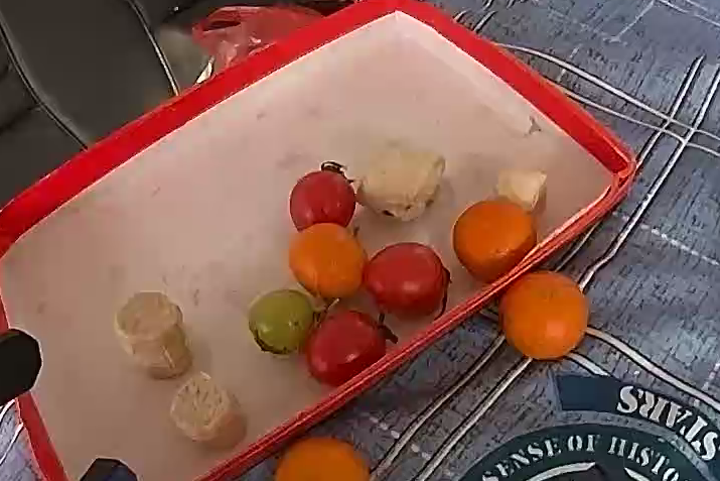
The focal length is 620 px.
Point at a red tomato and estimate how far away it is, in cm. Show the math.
Pixel: (407, 279)
Endpoints: (363, 278), (448, 278)
Span in pixels = 448 - 363 = 85 px
Real span ≈ 3.6 cm
Distance = focal length * real span / span in pixels = 620 * 3.6 / 85 = 26.3 cm
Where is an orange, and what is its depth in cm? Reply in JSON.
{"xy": [323, 479], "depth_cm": 21.8}
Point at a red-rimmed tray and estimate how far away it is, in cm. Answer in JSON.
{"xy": [177, 207], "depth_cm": 32.5}
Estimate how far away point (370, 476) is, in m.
0.238
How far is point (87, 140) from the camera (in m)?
0.875
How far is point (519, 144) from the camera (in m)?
0.315
